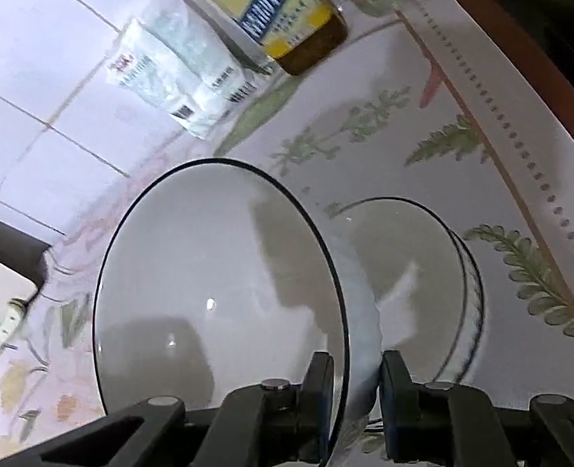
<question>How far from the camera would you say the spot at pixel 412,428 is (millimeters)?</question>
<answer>90 mm</answer>
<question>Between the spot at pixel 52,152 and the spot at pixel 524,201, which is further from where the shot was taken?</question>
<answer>The spot at pixel 52,152</answer>
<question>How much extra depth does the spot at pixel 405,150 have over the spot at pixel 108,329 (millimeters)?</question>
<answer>195 mm</answer>
